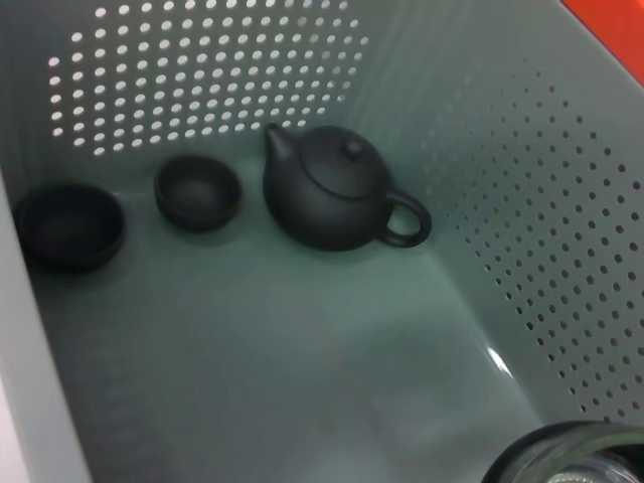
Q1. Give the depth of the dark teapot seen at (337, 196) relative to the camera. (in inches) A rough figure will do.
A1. 13 inches.

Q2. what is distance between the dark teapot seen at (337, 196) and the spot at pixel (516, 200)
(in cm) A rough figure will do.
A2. 9 centimetres.

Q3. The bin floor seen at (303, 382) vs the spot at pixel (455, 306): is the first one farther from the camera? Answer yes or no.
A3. No.

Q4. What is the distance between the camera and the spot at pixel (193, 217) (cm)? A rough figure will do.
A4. 32 centimetres.

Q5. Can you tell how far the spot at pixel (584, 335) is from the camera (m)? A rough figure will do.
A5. 0.31 metres.

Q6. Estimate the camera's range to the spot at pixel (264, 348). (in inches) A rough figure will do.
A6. 12 inches.

